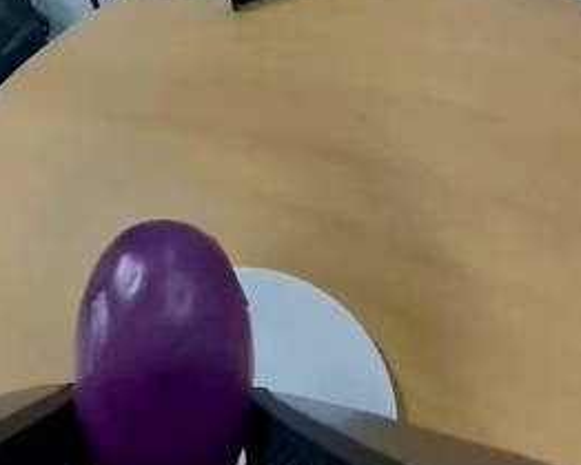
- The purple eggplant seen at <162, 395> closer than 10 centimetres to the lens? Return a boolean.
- True
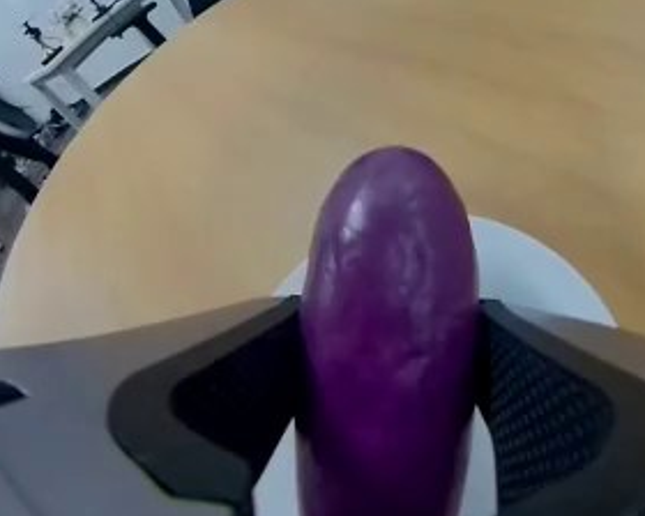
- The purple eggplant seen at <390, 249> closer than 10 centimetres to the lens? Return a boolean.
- True
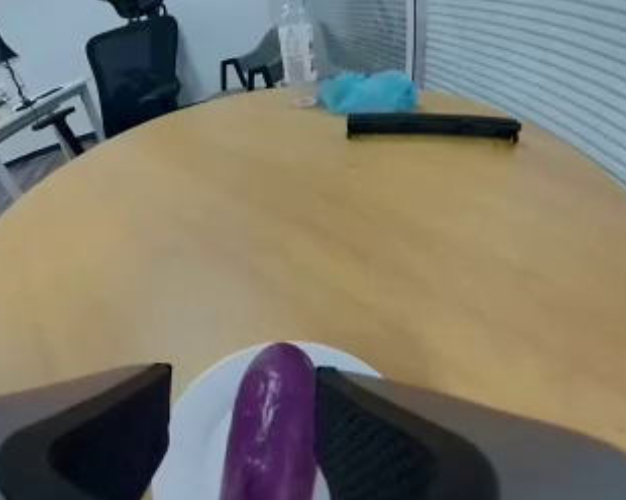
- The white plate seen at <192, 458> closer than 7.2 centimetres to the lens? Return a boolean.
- False
